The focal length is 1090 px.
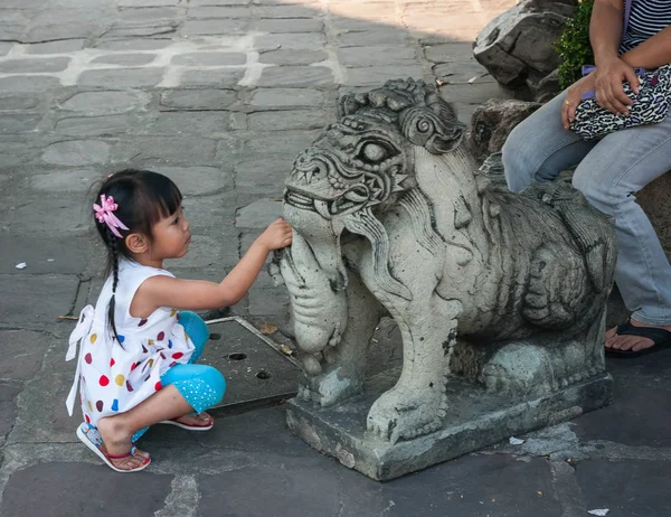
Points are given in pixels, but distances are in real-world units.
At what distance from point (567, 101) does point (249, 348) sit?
1493 mm

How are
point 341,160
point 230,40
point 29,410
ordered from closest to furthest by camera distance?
point 341,160 → point 29,410 → point 230,40

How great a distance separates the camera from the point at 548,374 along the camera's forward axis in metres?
3.49

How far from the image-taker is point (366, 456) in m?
3.20

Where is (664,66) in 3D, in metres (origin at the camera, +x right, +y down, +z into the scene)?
(1.14, -0.66, 3.77)

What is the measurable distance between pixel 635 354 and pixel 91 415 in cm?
197

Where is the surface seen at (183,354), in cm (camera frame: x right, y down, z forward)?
(-49, 31, 351)

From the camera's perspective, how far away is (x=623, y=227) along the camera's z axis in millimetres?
3867

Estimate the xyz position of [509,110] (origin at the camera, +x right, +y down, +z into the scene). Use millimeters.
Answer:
(868, -739, 5434)

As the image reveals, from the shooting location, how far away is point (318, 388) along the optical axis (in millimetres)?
3414

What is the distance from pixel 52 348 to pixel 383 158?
5.77 ft

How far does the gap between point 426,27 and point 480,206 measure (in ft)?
19.1

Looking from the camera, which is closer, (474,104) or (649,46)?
(649,46)

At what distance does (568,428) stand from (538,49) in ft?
11.8

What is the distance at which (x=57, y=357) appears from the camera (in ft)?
13.4

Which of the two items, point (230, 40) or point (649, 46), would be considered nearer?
point (649, 46)

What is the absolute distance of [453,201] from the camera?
10.3ft

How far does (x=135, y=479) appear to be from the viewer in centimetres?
326

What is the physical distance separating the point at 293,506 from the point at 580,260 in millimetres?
1195

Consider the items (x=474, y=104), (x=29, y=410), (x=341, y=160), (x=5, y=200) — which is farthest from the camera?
(x=474, y=104)

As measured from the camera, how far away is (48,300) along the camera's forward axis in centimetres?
459

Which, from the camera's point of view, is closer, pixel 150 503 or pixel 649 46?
pixel 150 503

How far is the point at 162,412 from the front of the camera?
3346 mm
